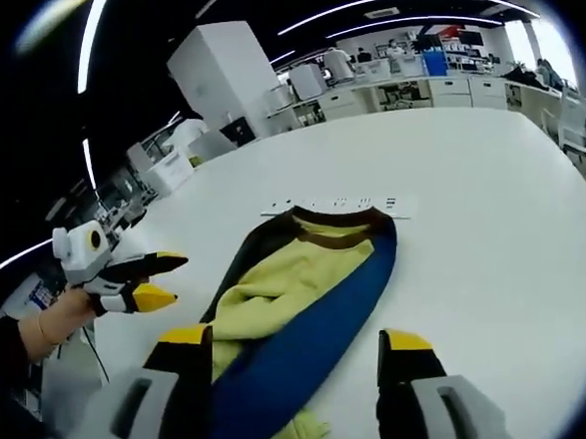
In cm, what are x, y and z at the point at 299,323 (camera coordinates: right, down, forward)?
(0.6, 9.0, 16.5)

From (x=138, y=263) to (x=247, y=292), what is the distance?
155mm

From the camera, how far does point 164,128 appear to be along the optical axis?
5.056 metres

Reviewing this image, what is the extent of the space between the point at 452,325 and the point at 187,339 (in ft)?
0.680

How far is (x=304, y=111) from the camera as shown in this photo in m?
3.525

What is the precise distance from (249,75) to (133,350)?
3047 millimetres

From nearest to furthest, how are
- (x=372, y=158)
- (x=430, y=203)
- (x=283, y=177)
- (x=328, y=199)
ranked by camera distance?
(x=430, y=203) < (x=328, y=199) < (x=372, y=158) < (x=283, y=177)

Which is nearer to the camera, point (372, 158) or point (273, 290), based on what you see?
point (273, 290)

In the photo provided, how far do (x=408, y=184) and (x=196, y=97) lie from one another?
3.178 m

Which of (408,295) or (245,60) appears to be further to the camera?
(245,60)

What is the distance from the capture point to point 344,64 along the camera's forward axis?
10.223 feet

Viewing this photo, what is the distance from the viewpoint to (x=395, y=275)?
0.204 meters

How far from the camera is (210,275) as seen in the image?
0.347 m

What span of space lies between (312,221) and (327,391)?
0.218 metres

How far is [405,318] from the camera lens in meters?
0.163

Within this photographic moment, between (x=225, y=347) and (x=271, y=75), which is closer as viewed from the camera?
(x=225, y=347)

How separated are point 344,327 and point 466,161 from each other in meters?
0.375

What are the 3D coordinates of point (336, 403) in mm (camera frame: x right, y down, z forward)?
(38, 157, 125)

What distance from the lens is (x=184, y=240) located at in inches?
20.50

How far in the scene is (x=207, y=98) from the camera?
94.32 inches

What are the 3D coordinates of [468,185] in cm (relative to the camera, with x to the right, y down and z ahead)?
(27.9, -6.0, 24.5)

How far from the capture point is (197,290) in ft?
1.079

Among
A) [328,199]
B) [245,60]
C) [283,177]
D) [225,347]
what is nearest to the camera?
[225,347]
